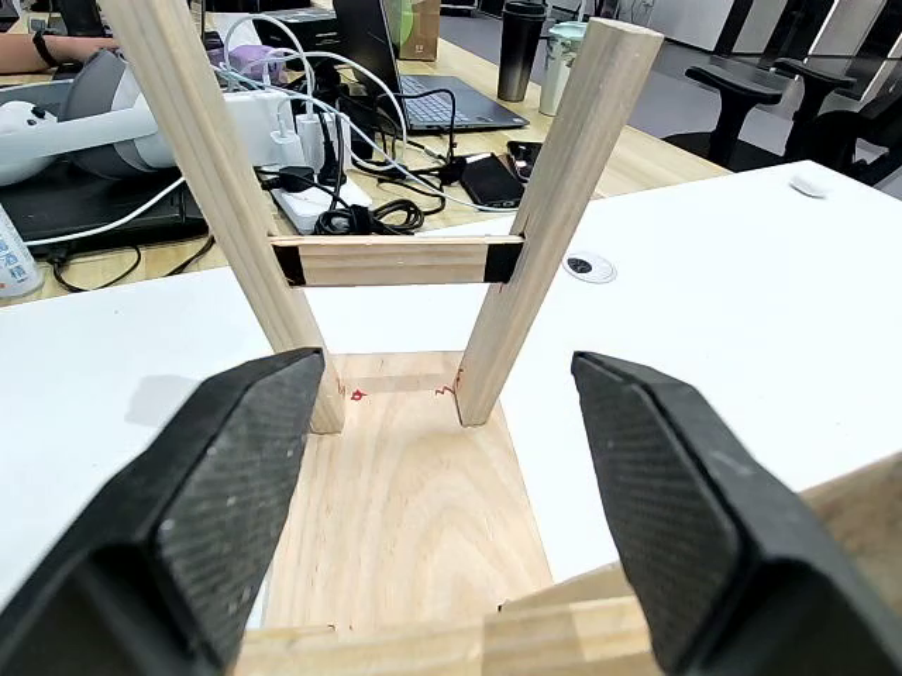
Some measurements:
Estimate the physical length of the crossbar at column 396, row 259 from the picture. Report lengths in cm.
11.7 cm

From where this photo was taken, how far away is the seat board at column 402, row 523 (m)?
0.249 m

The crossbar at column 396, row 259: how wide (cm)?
2.4 cm

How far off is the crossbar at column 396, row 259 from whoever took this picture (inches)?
8.3 in

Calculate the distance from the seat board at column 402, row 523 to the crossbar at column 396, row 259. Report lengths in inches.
6.0 in

